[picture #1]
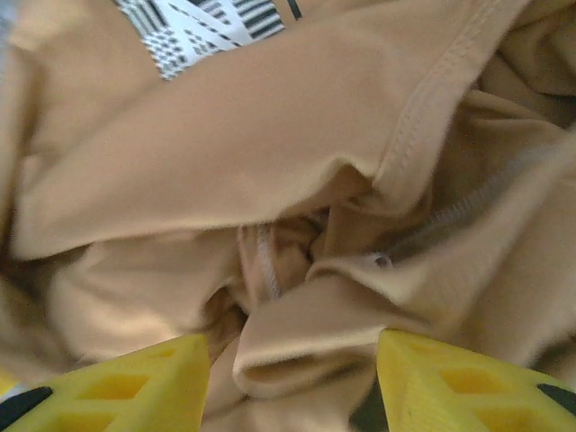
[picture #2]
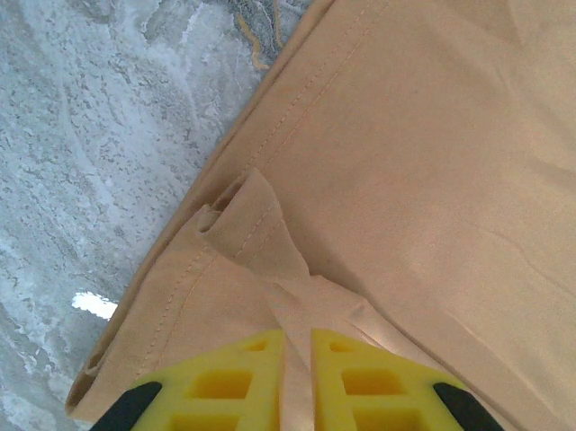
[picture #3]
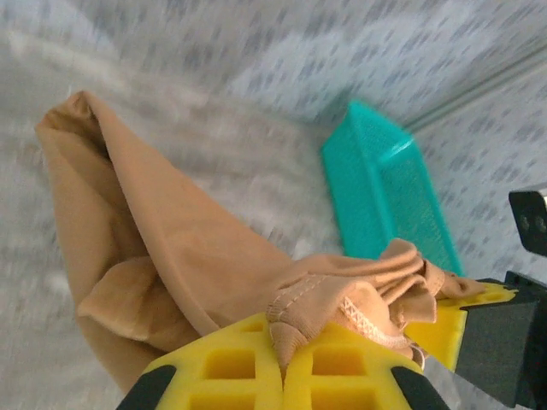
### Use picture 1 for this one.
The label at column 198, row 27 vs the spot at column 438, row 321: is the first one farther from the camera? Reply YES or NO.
YES.

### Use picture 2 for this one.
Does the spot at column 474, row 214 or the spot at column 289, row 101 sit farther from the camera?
The spot at column 474, row 214 sits farther back.

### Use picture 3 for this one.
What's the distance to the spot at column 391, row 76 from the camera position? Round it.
The camera is 61 centimeters from the spot at column 391, row 76.

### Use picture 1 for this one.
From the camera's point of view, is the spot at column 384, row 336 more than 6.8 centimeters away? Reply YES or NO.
YES.

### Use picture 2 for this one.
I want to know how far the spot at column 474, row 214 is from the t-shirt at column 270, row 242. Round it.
10 centimeters

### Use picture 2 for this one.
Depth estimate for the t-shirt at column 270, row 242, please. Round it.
Around 13 centimeters.

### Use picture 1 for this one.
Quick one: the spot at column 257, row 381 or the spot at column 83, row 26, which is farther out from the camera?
The spot at column 83, row 26 is deeper.

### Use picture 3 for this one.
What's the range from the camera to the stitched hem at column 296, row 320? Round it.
Estimated at 7 centimeters.

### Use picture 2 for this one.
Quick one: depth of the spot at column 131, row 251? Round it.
It's about 14 centimeters away.

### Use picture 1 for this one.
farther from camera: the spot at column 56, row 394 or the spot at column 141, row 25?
The spot at column 141, row 25 is the more distant one.

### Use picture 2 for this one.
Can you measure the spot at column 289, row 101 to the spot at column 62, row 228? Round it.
I'd say 10 centimeters.

